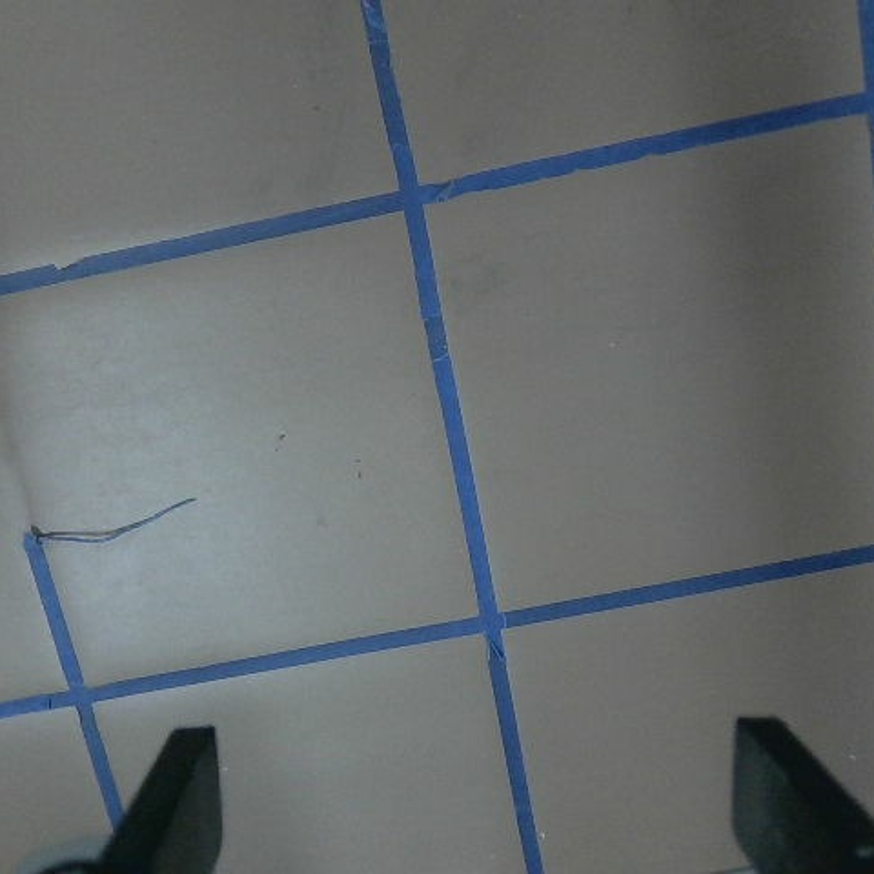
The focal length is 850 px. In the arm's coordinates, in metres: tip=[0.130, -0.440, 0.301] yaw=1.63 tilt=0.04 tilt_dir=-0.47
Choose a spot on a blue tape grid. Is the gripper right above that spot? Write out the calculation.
Blue tape grid: pixel (454, 419)
Spot straight below the gripper: (443, 457)
Error right in the picture ≈ 0.006 m
Error up in the picture ≈ 0.021 m
Picture right, in the arm's axes = (cos(yaw), sin(yaw)) = (cos(1.63), sin(1.63)) = (-0.059, 0.998)
Picture up, in the arm's axes = (-sin(yaw), cos(yaw)) = (-0.998, -0.059)
Move = error right * picture right + error up * picture up = 0.006 * (-0.059, 0.998) + 0.021 * (-0.998, -0.059) = (-0.021, 0.005) m
New position = tip + move = (0.130, -0.440) + (-0.021, 0.005) = (0.109, -0.435) m
Length of the move = sqrt((-0.021)^2 + 0.005^2) = 0.022 m
Lined up (within 0.02 m)? 0.022 >= 0.02, so no
